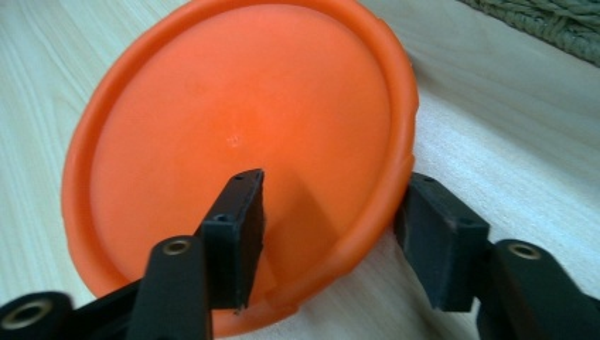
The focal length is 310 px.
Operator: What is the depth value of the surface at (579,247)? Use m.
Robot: Approx. 0.092 m
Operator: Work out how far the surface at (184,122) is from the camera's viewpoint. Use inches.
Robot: Approx. 5.6 in
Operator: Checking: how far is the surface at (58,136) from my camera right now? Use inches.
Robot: Approx. 7.0 in
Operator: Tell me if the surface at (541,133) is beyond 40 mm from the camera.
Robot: Yes
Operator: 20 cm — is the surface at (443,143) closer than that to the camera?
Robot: Yes
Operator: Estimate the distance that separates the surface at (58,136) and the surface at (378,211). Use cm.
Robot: Approx. 19.1 cm
